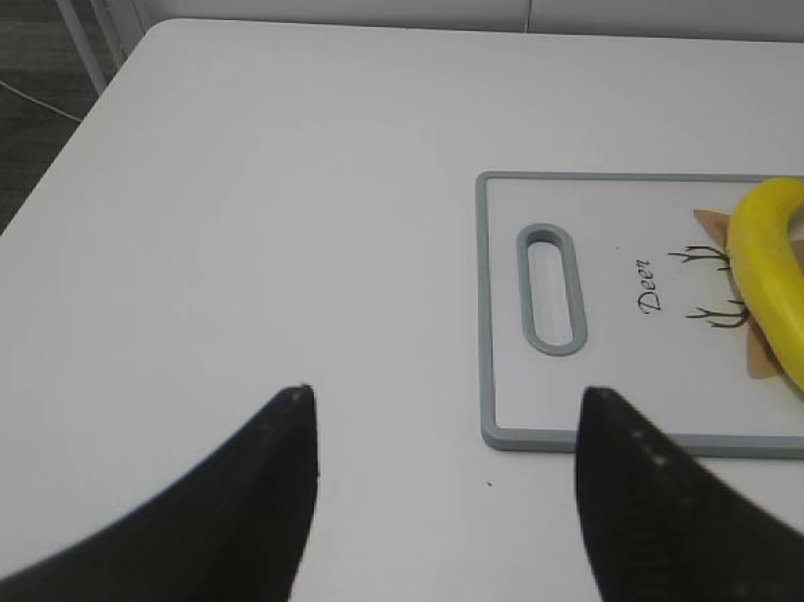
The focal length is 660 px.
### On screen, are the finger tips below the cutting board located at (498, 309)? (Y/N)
Y

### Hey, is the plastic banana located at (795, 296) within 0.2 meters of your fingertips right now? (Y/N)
N

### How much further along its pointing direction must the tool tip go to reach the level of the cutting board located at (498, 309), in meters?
0.295 meters

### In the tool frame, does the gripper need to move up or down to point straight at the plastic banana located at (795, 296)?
down

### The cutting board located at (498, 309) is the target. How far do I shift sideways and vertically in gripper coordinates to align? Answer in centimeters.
right 3.8 centimeters, down 10.9 centimeters

